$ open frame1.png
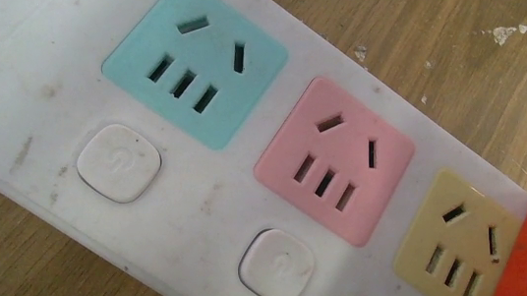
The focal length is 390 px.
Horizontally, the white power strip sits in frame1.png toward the left.
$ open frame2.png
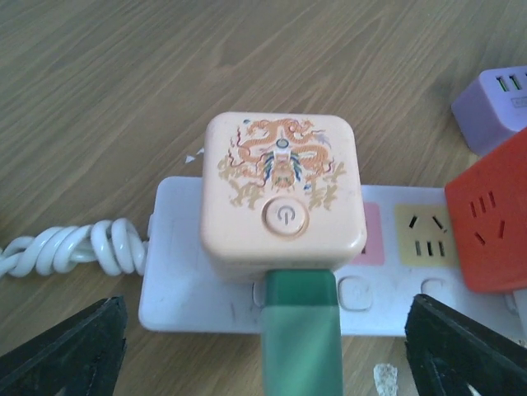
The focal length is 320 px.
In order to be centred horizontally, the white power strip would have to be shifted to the right.
